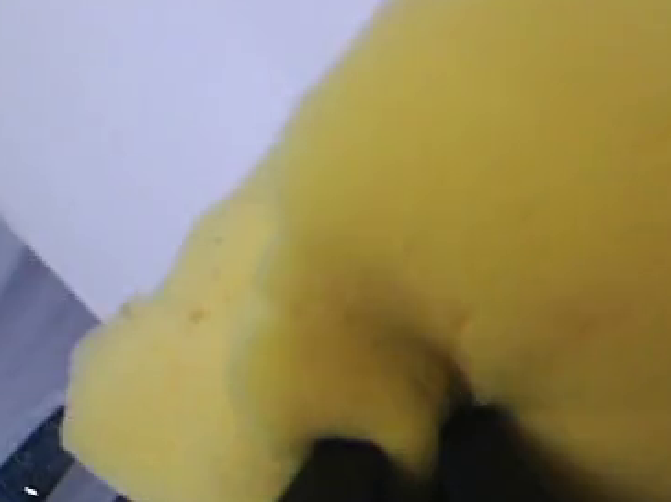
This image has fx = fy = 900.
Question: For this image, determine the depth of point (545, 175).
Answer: 10.3 centimeters.

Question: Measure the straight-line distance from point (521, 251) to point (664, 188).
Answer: 1.7 centimeters.

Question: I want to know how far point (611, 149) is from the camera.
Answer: 10.1 centimeters.

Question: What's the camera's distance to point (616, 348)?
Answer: 10.3 centimeters.

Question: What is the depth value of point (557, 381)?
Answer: 10.6 centimeters.

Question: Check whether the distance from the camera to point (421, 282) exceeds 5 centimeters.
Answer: Yes.

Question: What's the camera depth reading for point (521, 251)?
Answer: 10.4 centimeters.

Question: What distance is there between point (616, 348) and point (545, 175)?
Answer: 2.2 centimeters.

